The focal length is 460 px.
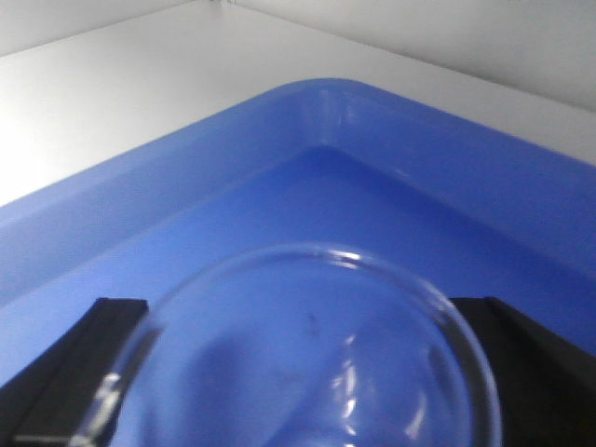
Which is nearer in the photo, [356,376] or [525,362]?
[525,362]

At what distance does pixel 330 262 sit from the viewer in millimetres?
207

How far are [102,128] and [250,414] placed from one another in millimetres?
247

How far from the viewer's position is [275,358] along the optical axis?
0.159 metres

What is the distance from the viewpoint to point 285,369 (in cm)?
15.6

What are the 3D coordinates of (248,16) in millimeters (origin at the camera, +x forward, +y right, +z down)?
(493, -53, -205)

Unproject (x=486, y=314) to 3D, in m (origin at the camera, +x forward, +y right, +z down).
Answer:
(0.095, 0.039, 0.022)

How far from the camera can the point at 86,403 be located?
7.4 cm

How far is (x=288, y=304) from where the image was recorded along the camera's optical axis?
0.182 meters

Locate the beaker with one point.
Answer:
(317, 363)

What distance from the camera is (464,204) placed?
0.216 m

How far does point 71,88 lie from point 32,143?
9.3 cm

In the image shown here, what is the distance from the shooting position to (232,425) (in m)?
0.144

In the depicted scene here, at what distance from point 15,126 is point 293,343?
0.284m

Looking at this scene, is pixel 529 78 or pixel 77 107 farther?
pixel 77 107

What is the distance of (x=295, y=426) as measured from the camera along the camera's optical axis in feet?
0.468

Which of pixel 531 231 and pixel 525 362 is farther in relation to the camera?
pixel 531 231

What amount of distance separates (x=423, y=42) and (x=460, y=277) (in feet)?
0.684
